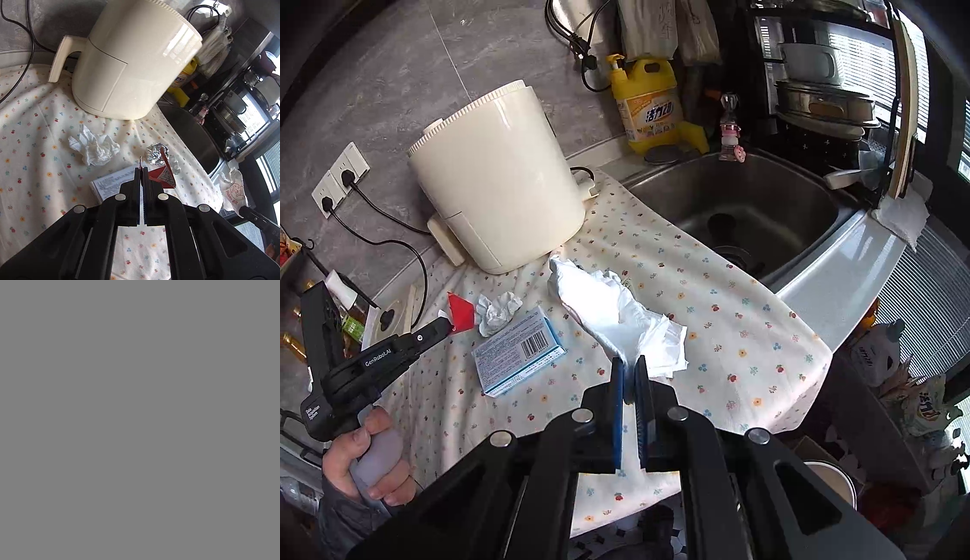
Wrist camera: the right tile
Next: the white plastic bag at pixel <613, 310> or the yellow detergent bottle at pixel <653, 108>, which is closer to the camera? The white plastic bag.
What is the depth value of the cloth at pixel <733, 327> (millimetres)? Roughly 234 mm.
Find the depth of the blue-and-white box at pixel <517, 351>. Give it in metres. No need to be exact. Roughly 0.27 m.
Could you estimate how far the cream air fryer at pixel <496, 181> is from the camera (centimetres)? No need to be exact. Roughly 28 cm.
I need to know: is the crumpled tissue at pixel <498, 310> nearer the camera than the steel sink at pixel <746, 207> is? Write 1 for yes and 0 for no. 1
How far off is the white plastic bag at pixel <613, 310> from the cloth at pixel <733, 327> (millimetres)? Roughly 142 mm.
